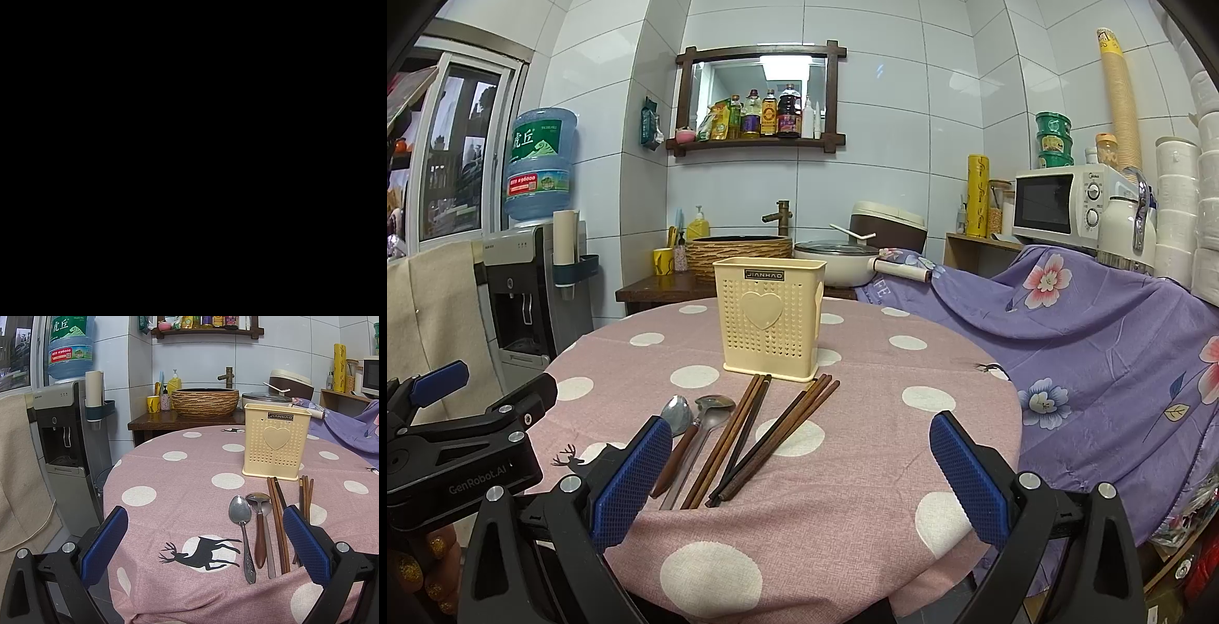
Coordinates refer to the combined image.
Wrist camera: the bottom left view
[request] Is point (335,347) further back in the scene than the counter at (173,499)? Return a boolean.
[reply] True
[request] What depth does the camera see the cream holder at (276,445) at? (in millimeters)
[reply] 367 millimeters.
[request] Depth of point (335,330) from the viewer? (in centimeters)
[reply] 85.3 centimeters.
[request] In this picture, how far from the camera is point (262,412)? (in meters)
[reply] 0.348 meters.
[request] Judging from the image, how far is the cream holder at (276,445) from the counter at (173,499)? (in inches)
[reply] 9.2 inches.
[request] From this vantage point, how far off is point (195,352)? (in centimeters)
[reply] 113.7 centimeters.
